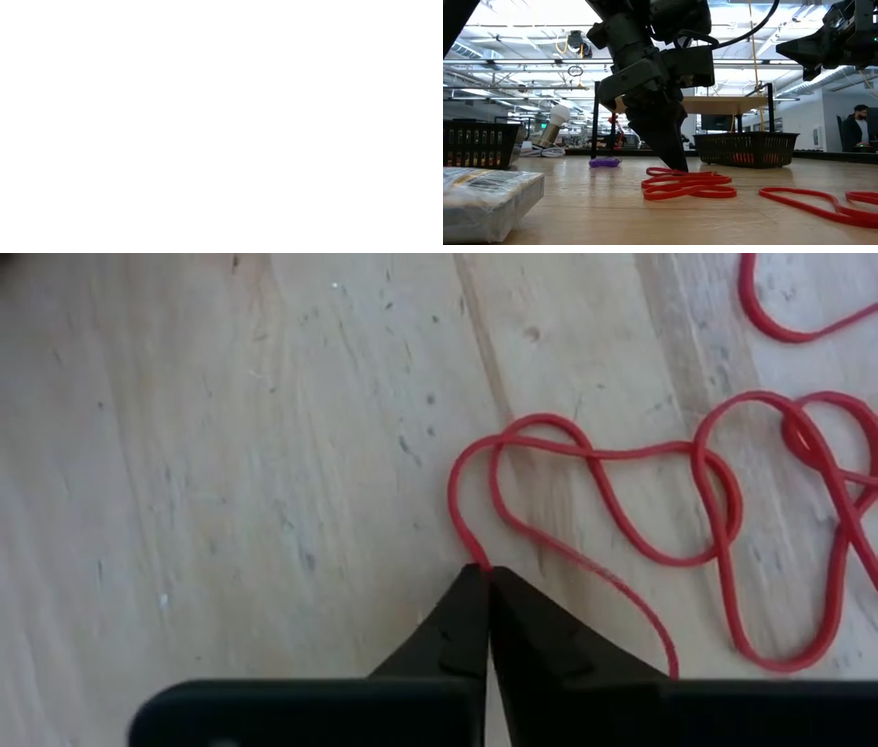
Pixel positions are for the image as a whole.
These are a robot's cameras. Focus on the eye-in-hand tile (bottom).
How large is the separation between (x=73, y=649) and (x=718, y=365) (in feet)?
0.594

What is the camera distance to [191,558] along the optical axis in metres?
0.113

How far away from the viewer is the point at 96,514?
11.3cm

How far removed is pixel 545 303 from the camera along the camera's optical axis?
113mm

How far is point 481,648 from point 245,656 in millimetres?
73

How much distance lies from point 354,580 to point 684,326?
0.107 m

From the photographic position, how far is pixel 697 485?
0.113 meters

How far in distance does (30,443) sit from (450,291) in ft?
0.375

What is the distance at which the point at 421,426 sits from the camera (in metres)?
0.113

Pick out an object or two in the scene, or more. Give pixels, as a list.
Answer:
- red rubber band (618,513)

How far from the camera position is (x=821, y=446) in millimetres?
108

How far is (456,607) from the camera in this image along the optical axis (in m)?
0.081

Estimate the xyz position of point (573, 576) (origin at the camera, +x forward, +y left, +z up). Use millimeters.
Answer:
(113, -33, -18)

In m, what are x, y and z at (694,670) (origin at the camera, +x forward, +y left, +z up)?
(0.113, -0.064, -0.042)

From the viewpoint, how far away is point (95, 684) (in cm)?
11.3
